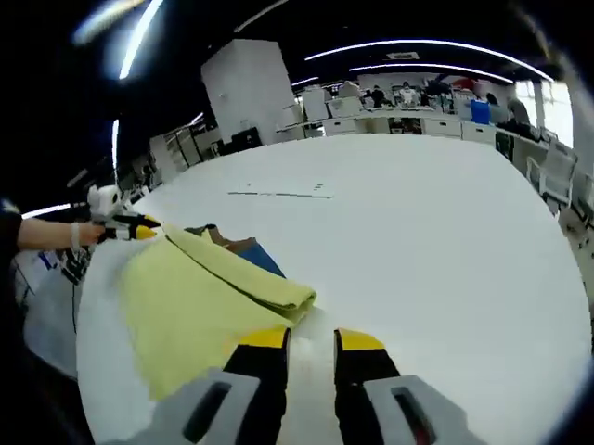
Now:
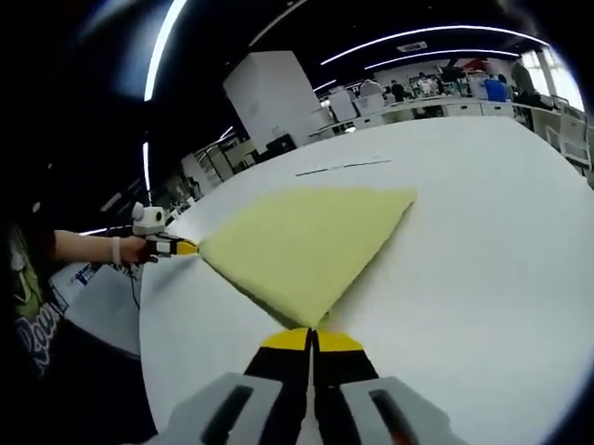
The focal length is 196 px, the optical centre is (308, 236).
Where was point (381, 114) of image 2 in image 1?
[354, 118]
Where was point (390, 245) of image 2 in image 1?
hidden
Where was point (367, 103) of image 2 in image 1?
[341, 105]
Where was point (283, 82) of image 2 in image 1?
[261, 73]
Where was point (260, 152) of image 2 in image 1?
[225, 142]
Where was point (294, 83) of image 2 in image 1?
[272, 76]
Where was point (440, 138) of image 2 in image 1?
[409, 169]
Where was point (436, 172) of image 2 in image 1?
[386, 239]
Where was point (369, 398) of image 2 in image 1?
on the gripper
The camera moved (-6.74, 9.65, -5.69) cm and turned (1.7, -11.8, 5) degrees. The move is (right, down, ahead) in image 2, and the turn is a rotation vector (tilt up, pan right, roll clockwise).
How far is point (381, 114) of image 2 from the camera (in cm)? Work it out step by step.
Match in image 1: (354, 118)
Lens distortion: too large to triangulate
Estimated depth ≈ 178.4 cm
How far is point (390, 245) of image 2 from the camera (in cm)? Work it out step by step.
Match in image 1: hidden, so can't triangulate
Estimated depth ≈ 16.9 cm
